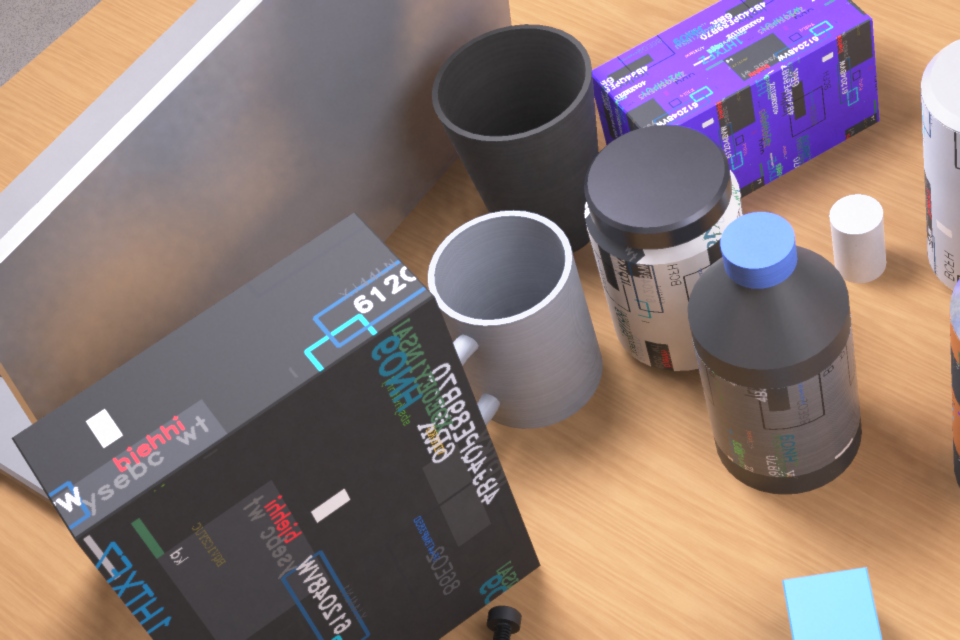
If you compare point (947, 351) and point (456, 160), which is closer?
point (947, 351)

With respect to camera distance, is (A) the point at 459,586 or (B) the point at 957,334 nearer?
(B) the point at 957,334

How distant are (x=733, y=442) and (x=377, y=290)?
207 millimetres

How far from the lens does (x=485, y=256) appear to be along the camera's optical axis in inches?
33.06

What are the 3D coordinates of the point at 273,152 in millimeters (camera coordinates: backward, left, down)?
(-808, 97, -78)

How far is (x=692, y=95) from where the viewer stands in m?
0.854

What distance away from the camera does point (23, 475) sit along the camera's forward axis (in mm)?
883

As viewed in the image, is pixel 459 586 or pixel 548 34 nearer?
pixel 459 586

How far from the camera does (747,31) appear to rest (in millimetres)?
873

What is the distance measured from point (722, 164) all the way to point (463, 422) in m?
0.179

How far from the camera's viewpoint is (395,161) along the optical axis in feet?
2.985

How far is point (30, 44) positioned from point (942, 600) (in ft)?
6.855

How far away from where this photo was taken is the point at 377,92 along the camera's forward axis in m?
0.862

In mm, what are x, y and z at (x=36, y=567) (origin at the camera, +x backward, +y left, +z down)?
(-860, 221, 123)

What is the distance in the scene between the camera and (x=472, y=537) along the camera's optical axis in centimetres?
75.0

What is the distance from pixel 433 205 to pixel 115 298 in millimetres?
242

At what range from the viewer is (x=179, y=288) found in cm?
79.5
